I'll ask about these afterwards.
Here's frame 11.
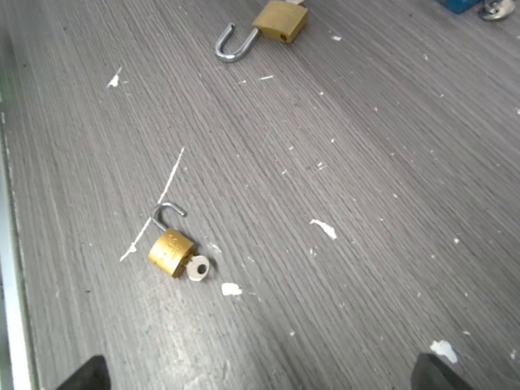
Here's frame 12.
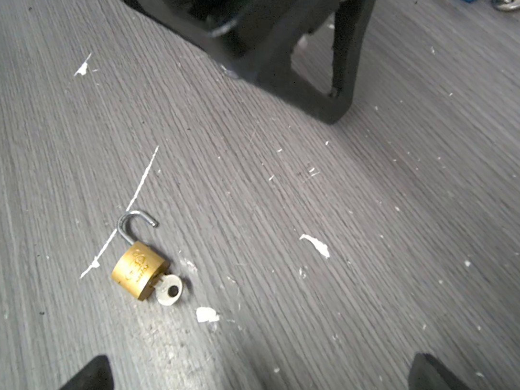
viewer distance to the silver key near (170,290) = 15.8 centimeters
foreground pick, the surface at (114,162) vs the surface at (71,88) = the surface at (114,162)
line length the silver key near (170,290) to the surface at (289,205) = 7.1 centimeters
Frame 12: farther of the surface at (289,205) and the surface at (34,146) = the surface at (34,146)
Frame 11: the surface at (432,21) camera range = 21.8 centimeters
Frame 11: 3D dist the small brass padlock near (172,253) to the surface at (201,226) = 2.4 centimeters
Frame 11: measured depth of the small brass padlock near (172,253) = 18.3 centimeters
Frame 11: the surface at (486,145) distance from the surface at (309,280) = 12.2 centimeters
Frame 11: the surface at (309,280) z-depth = 17.1 centimeters
